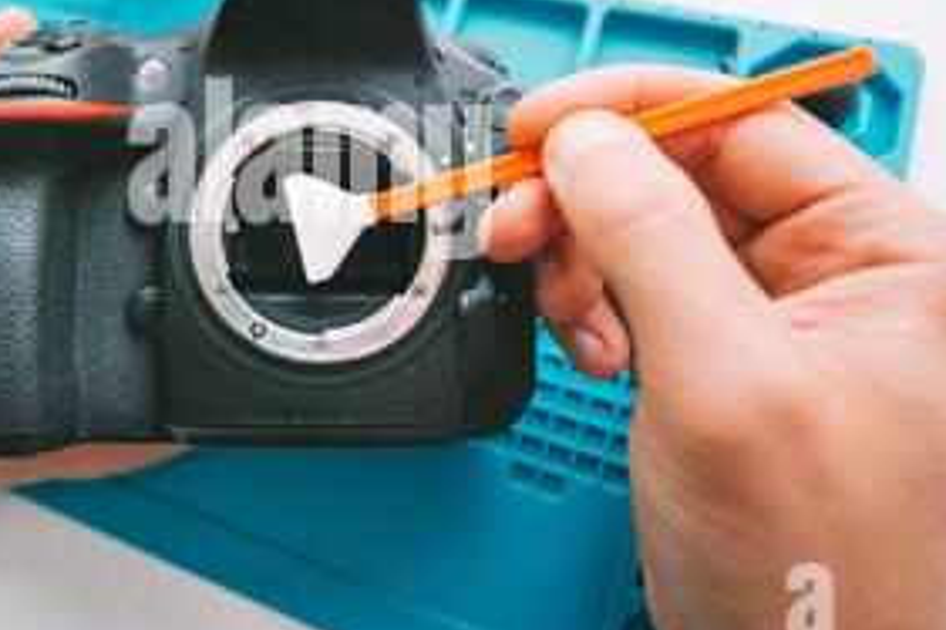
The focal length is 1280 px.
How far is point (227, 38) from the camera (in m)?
0.297
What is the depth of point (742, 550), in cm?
25.5
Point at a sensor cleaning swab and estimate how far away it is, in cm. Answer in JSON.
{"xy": [358, 217], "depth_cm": 28.7}
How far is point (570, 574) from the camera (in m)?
0.359
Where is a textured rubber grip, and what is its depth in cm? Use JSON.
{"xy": [38, 291], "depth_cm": 28.9}
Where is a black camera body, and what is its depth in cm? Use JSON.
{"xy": [203, 234], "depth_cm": 29.2}
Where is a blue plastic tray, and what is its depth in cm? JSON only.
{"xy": [287, 513], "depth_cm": 37.9}
